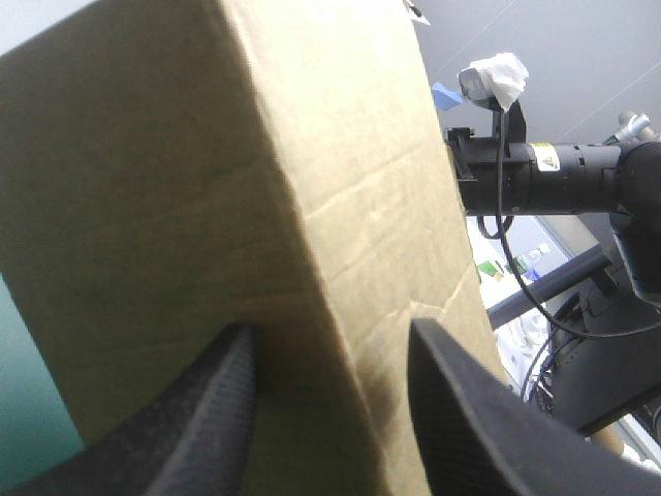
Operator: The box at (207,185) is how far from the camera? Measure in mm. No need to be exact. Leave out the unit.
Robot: 108
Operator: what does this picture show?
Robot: a tilted close-up of a brown cardboard box near two dark gripper fingers, with a black robot arm in the background.
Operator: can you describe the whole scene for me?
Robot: a big plain cardboard box fills much of the view, with two blurry dark gripper fingers at the bottom. behind it on the right there's a black robot arm with a cable and something white on top, in front of a greyish background. a strip of dark green shows at the lower left.
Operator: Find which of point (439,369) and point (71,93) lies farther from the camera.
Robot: point (71,93)
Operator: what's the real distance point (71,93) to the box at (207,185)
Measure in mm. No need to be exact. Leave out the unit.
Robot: 37
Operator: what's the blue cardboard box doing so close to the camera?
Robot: it's brown, not blue, and sits by the gripper's fingers
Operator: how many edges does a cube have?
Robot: twelve edges
